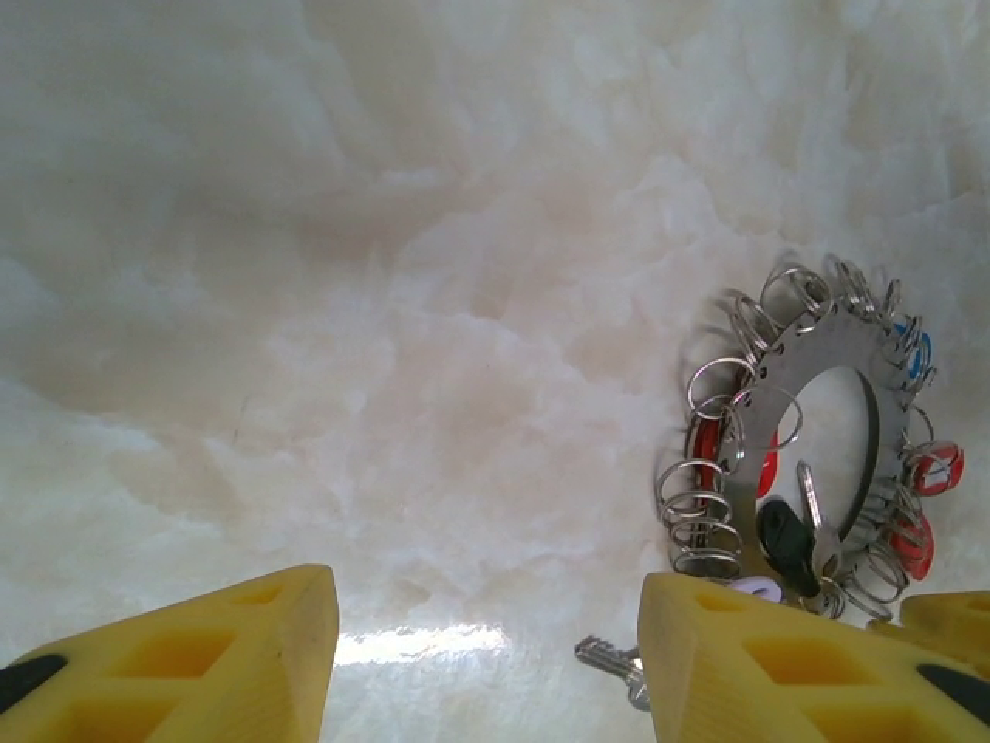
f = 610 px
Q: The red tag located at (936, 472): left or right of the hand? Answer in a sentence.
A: From the hand's current position, the red tag located at (936, 472) is to the right.
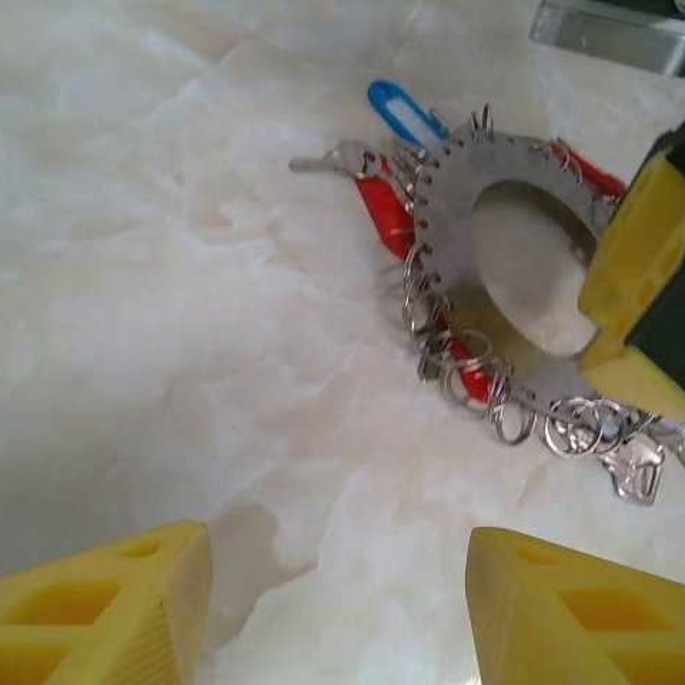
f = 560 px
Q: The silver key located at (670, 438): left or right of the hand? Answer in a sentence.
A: From the hand's current position, the silver key located at (670, 438) is to the right.
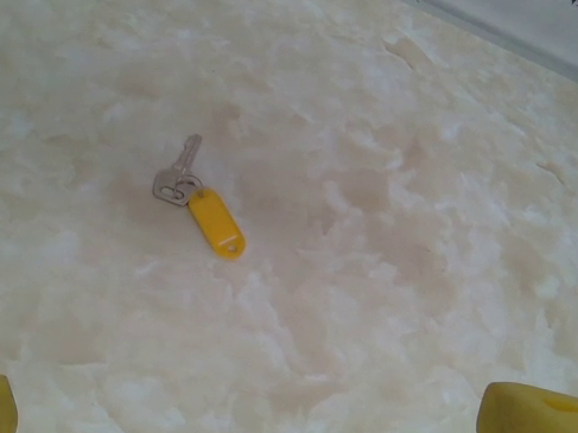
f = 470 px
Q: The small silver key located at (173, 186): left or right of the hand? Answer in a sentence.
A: From the hand's current position, the small silver key located at (173, 186) is to the left.
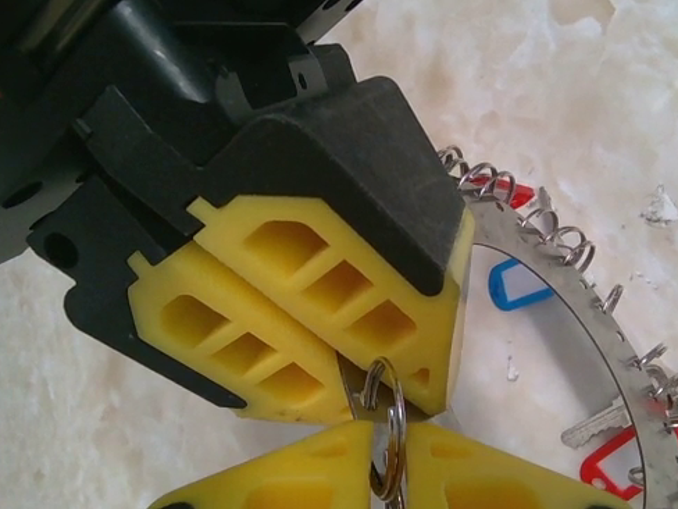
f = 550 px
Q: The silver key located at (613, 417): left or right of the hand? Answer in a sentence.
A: From the hand's current position, the silver key located at (613, 417) is to the right.
